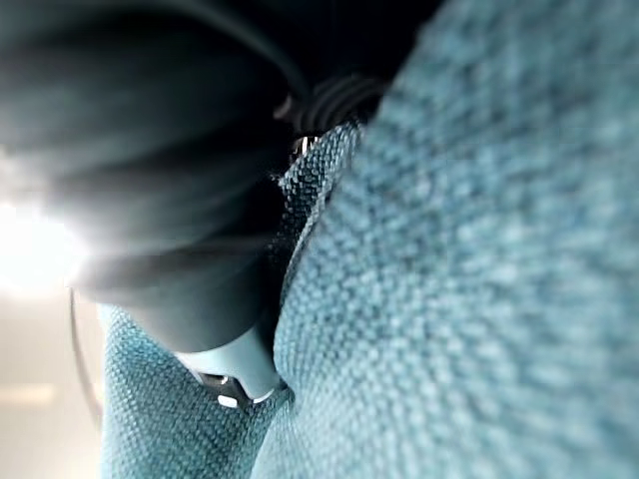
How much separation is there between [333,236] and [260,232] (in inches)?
0.64

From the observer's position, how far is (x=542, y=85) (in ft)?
0.198

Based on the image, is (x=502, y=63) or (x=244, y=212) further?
(x=244, y=212)

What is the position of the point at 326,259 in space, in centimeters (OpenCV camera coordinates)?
(0.3, 0.2, 6.6)

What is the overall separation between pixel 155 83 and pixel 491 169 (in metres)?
0.050

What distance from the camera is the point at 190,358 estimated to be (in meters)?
0.083

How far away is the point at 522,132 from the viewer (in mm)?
43

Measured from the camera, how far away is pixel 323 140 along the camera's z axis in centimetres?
9.3

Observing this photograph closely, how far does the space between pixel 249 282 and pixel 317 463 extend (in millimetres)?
44

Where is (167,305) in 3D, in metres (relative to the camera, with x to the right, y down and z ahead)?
(-0.032, 0.012, 0.068)

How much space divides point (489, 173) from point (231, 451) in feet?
0.335

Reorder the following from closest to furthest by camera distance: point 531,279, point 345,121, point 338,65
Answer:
point 531,279
point 338,65
point 345,121

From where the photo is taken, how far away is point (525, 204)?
0.041 meters

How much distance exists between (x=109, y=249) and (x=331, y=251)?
4.5 centimetres

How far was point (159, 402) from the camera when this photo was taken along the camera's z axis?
95 millimetres

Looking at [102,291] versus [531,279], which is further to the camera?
[102,291]

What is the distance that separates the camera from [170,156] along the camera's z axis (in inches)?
1.94

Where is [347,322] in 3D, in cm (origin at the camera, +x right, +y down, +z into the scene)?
(0.7, 1.5, 6.2)

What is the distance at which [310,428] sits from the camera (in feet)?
0.234

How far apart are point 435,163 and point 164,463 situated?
10.9cm

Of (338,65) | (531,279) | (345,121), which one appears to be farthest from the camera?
(345,121)

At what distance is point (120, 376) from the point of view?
0.096 metres
